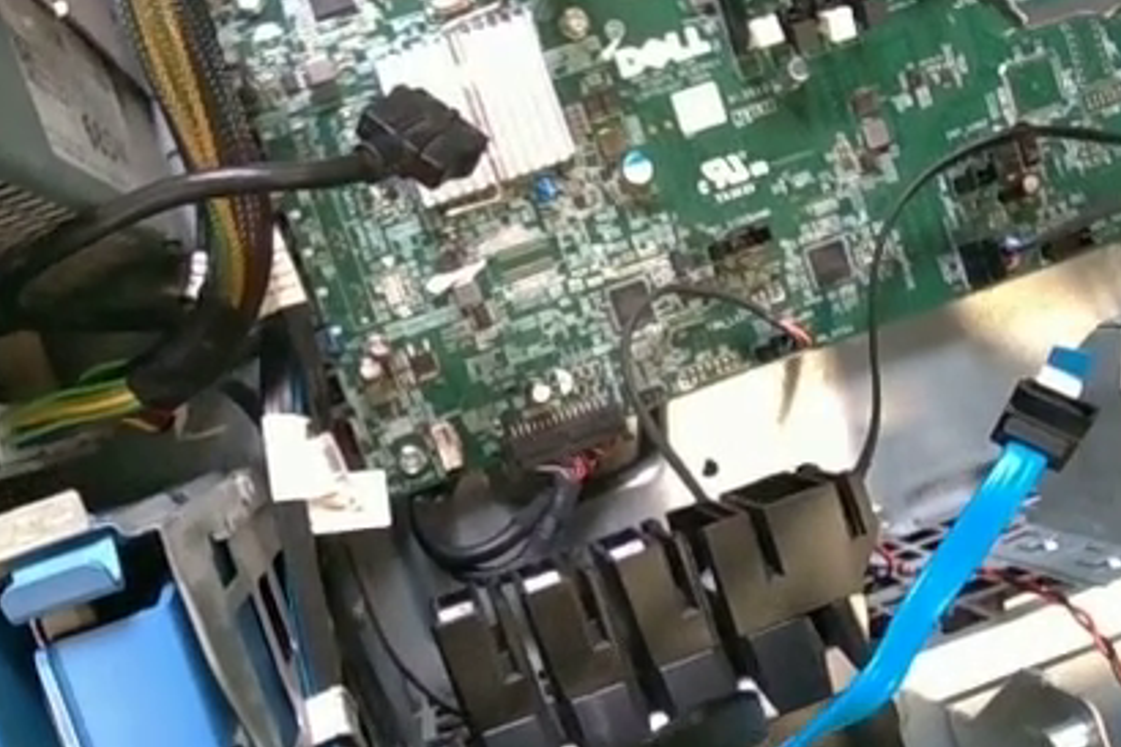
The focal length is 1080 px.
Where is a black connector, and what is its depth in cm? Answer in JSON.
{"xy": [419, 138], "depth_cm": 22.8}
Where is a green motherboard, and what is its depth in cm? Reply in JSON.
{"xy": [723, 165], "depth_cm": 30.5}
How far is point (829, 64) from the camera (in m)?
0.305
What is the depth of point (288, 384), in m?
0.249
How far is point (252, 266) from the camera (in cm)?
22.7
